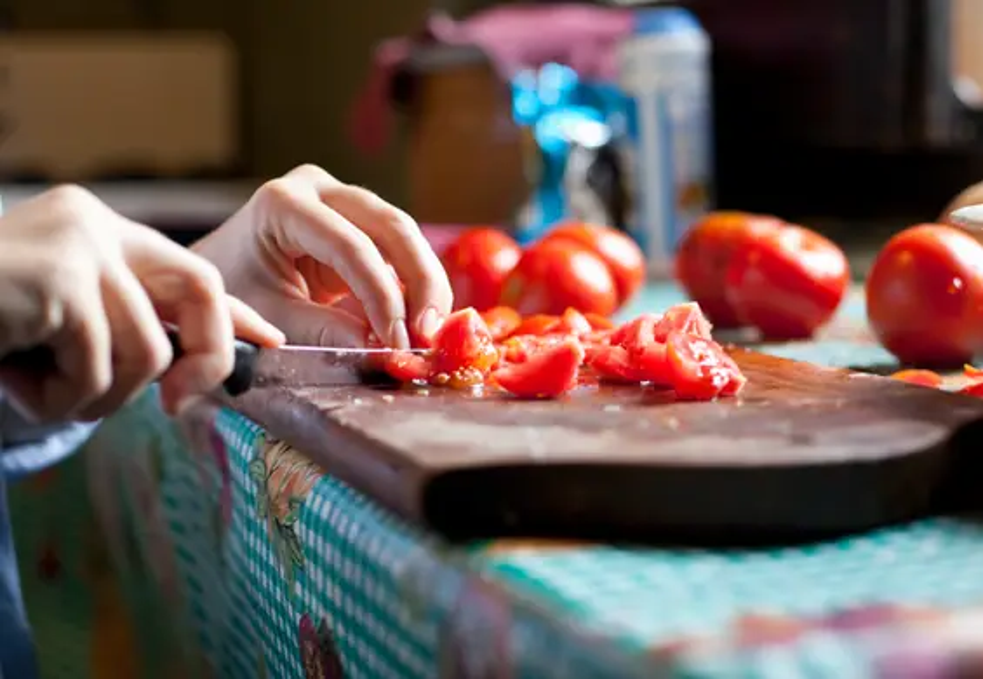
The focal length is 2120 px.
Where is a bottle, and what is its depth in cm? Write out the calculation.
Position in the image: (665, 129)
Edges: (665, 275), (668, 7)
Size in the image = √((668 - 665)² + (275 - 7)²) = 268 px
Real size ≈ 17.9 cm
Depth = focal length × real size / size in the image = 2120 × 17.9 / 268 = 141.6 cm
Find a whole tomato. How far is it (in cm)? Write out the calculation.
Position in the image: (787, 282)
Edges: (728, 298), (848, 267)
Size in the image = √((848 - 728)² + (298 - 267)²) = 124 px
Real size ≈ 6.0 cm
Depth = focal length × real size / size in the image = 2120 × 6.0 / 124 = 102.6 cm
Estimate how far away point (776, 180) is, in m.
1.707
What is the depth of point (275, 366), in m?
0.779
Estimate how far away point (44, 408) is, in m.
0.685
